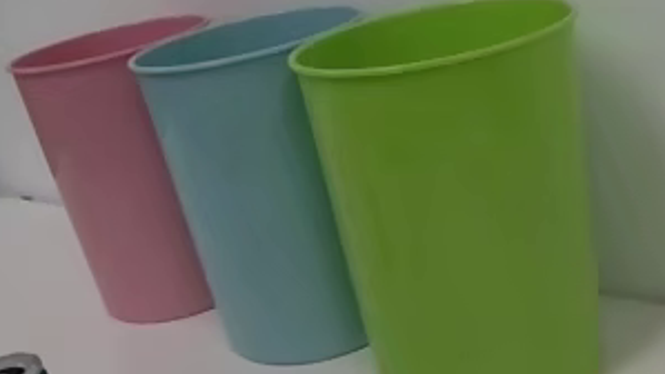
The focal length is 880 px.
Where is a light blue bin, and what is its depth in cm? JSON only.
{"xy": [241, 148], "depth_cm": 55.8}
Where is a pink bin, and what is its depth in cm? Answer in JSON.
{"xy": [92, 123], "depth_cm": 64.7}
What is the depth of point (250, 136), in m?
0.553
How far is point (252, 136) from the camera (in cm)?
55.4
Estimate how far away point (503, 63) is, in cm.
42.4
